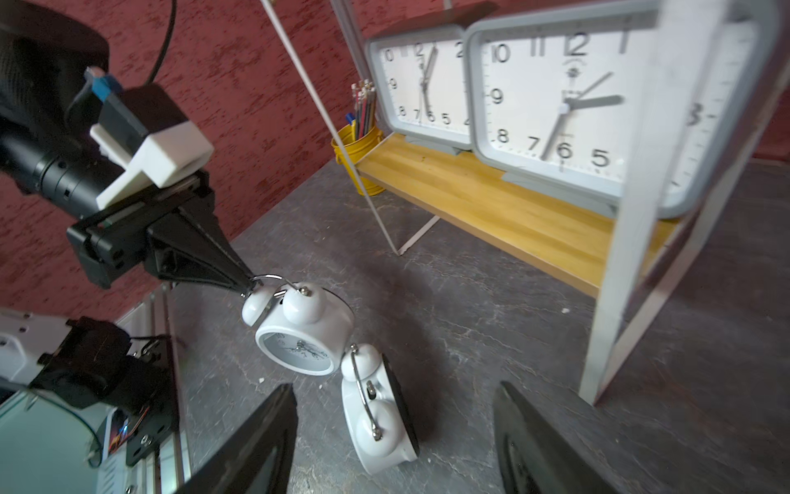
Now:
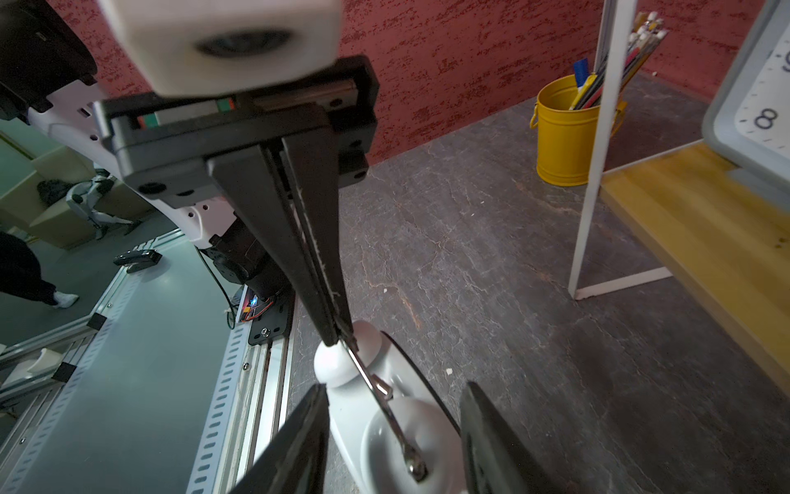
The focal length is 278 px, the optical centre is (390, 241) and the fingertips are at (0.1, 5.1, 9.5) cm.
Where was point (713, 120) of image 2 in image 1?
[388, 118]
